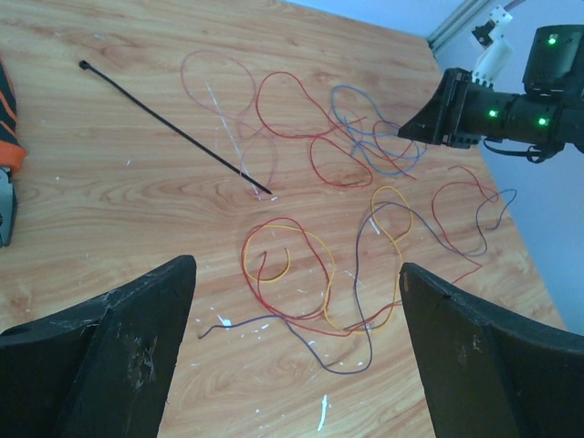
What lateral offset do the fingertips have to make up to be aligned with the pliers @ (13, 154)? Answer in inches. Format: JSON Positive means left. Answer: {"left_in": 9.6}
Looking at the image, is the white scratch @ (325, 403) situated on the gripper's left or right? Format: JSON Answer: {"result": "right"}
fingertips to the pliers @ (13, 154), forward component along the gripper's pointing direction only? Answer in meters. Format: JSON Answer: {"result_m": 0.148}
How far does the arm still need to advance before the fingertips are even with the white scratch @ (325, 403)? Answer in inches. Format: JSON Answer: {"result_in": 0.5}
